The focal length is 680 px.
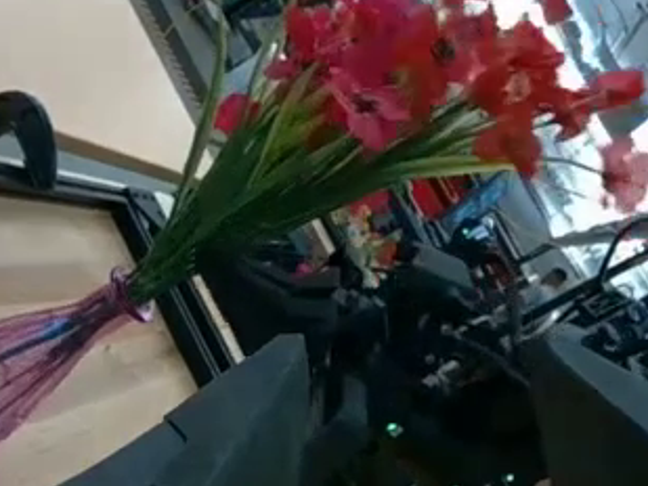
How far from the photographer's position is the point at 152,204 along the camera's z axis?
0.786 metres

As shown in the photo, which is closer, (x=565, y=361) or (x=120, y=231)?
(x=565, y=361)

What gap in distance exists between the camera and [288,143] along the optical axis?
0.286 meters

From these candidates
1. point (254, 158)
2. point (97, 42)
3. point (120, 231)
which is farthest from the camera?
point (97, 42)

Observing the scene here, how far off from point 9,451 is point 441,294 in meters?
0.292

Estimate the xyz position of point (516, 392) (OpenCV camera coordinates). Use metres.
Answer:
(0.098, 0.076, 0.339)

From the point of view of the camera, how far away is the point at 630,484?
73 millimetres

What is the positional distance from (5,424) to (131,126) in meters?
0.621

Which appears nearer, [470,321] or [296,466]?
[296,466]

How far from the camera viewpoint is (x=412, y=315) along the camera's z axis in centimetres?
35.1

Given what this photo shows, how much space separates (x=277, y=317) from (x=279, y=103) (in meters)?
0.116

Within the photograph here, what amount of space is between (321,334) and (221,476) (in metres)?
0.281

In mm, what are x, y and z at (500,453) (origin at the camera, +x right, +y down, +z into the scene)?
(94, 112, 355)

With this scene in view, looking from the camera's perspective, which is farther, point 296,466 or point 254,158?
point 254,158

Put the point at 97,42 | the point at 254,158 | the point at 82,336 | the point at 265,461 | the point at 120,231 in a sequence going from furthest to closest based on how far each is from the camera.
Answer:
1. the point at 97,42
2. the point at 120,231
3. the point at 82,336
4. the point at 254,158
5. the point at 265,461

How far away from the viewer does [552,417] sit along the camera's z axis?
0.307 feet

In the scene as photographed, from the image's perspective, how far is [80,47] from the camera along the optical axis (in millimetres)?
907

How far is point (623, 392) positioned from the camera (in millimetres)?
80

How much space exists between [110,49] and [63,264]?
516mm

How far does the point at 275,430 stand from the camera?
80mm

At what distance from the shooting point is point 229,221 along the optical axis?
310 mm

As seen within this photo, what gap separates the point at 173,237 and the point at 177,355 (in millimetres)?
397

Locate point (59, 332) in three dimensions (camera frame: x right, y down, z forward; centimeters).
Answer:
(-13.1, 4.4, 34.5)
